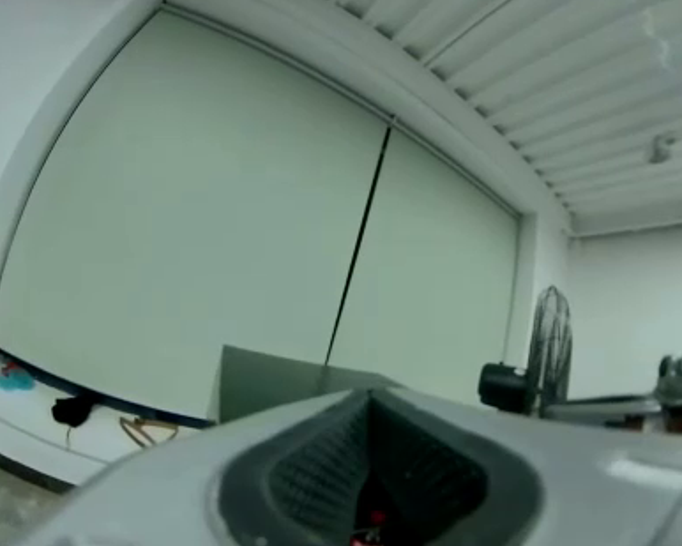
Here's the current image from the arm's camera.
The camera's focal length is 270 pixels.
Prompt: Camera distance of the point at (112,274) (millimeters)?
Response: It's roughly 1126 mm from the lens.

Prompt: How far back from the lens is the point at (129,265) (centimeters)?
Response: I'd estimate 116.7 cm.

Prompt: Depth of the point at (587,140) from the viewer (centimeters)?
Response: 172.2 cm, roughly.

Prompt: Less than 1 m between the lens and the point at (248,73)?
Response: no

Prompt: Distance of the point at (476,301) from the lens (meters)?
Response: It's 2.223 m away.

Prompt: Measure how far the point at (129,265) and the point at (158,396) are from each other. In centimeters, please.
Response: Somewhere around 67.8 cm.

